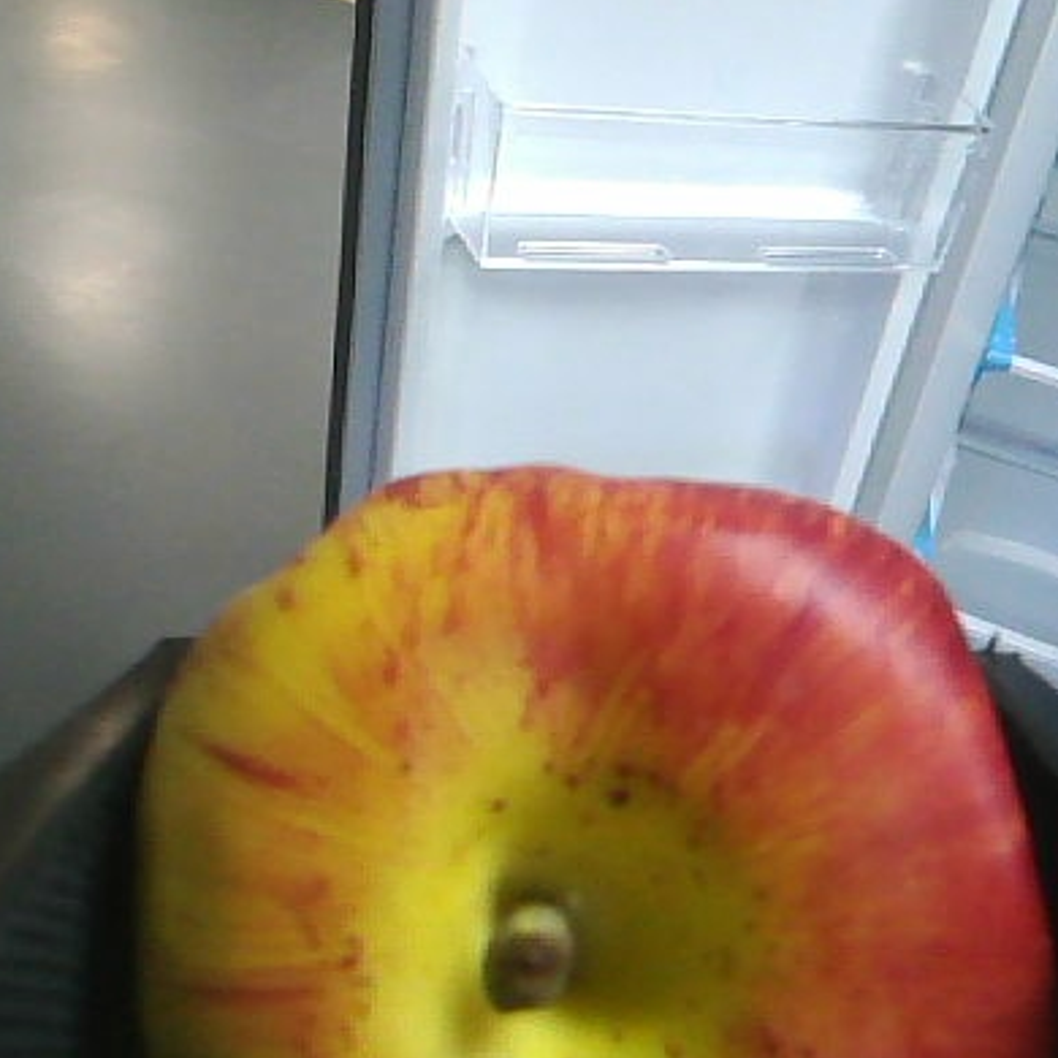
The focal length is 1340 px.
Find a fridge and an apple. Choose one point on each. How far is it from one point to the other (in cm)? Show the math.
Fridge: pixel (969, 172), depth ≈ 75.5 cm
Apple: pixel (579, 788), depth ≈ 8.9 cm
Difference in the image plane ≈ 26.4 cm
Depth difference = 75.5 − 8.9 = 66.6 cm
Total distance = √(difference in the image plane² + depth difference²) = √(26.4² + 66.6²) = 71.6 cm
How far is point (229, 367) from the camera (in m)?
2.519
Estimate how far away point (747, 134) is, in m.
0.737
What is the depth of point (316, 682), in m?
0.089
